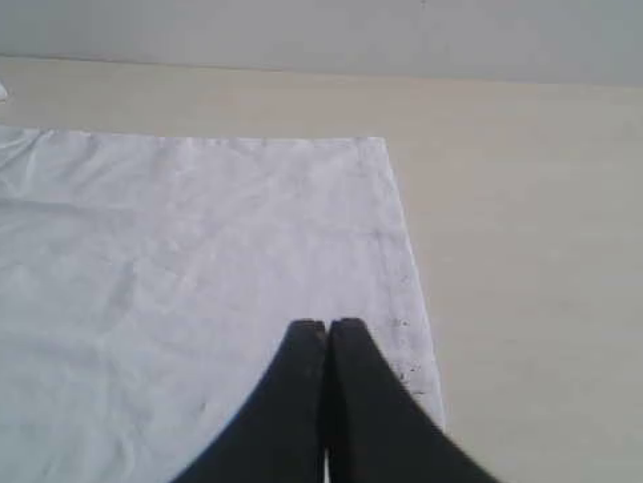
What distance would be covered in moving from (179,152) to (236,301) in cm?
18.3

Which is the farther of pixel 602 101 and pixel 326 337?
pixel 602 101

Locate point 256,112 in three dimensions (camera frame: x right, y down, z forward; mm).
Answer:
(-60, -118, 591)

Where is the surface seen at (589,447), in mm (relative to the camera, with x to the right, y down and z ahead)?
(128, 98, 326)

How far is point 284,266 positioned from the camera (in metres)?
0.420

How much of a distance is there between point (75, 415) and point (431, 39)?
1.580 feet

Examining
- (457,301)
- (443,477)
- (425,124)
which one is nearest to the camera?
(443,477)

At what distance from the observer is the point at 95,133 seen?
542 mm

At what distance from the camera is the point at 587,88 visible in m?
0.668

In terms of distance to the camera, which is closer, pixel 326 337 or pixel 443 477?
pixel 443 477

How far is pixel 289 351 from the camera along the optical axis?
103 mm

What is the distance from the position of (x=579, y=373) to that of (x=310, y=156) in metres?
0.264

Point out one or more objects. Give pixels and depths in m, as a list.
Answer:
- shirt (137, 280): 0.402 m

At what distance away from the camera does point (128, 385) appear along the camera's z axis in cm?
34.1

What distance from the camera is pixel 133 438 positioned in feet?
1.044

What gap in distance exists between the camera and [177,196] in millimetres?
476

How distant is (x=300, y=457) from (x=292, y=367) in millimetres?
22

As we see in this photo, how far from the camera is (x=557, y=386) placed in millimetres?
355
